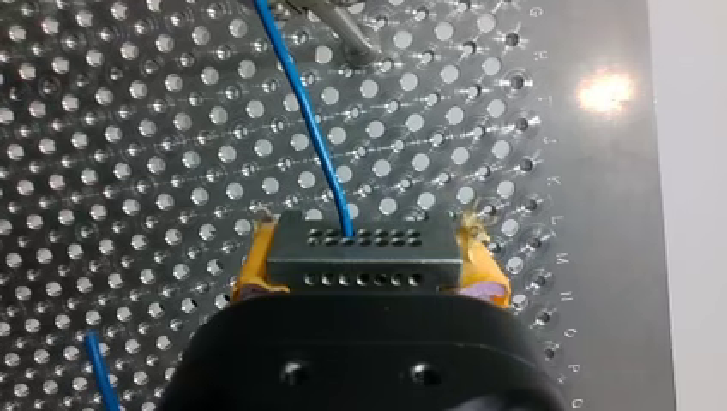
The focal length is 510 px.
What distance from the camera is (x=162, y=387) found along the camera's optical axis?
307 millimetres

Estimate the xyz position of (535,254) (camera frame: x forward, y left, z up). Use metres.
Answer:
(0.264, -0.089, -0.022)

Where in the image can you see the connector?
[360,245]

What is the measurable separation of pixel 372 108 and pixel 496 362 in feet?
0.655

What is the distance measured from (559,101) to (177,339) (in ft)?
0.802

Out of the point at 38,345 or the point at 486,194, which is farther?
the point at 38,345

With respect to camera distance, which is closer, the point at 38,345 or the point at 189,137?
the point at 189,137

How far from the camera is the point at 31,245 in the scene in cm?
29.9

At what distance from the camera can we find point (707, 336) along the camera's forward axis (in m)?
0.269

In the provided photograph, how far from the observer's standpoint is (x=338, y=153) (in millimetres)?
267

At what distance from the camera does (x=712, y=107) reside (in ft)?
0.814

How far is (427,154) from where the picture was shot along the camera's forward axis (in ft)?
0.857

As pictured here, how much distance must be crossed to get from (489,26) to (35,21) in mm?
236

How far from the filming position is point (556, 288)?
26.6 centimetres

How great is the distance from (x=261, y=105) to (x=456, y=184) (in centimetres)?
10.9

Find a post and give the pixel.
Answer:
(350, 38)

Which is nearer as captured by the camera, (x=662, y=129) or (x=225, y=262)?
(x=662, y=129)

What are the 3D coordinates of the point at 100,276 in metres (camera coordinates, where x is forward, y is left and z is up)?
(0.297, 0.151, -0.038)

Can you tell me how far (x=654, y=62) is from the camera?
0.246 metres
